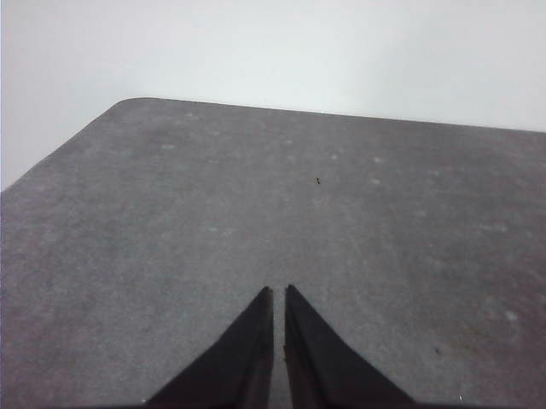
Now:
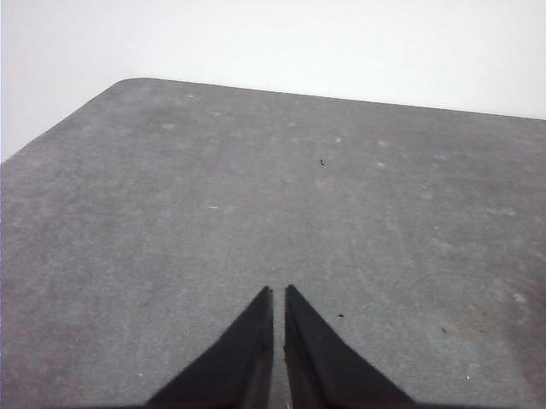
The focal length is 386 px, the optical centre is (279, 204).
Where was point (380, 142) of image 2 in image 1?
[375, 159]
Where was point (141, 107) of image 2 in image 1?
[141, 128]
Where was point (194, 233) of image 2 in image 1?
[194, 256]
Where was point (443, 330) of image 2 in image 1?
[436, 350]
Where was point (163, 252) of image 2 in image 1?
[164, 276]
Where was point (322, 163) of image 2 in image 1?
[318, 181]
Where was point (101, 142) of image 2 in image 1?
[103, 165]
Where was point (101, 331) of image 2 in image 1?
[105, 358]
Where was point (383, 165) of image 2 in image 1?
[378, 182]
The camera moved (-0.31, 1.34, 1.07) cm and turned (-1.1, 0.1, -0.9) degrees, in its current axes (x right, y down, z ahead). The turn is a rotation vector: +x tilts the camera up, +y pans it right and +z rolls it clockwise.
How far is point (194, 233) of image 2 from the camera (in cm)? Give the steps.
Same point in image 1: (194, 256)
Lens distortion: small
With the camera's turn undone = (194, 256) rotated by (1.1, -0.1, 0.9) degrees = (193, 247)
Disparity in y = 247 - 233 = 14 px
Pixels from centre = 247 - 204 = 43 px
Depth = (focal length × move down - pixels from centre × move ahead) / disparity = (386 × 1.34 - 43 × 1.07) / 14 = (517.24 - 46.01) / 14 = 471.23 / 14 = 33.7 cm
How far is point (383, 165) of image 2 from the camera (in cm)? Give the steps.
Same point in image 1: (378, 182)
Lens distortion: small
With the camera's turn undone = (378, 182) rotated by (1.1, -0.1, 0.9) degrees = (378, 176)
Disparity in y = 176 - 165 = 11 px
Pixels from centre = 176 - 204 = -28 px
Depth = (focal length × move down - pixels from centre × move ahead) / disparity = (386 × 1.34 - (-28) × 1.07) / 11 = (517.24 - (-29.96)) / 11 = 547.2 / 11 = 49.7 cm
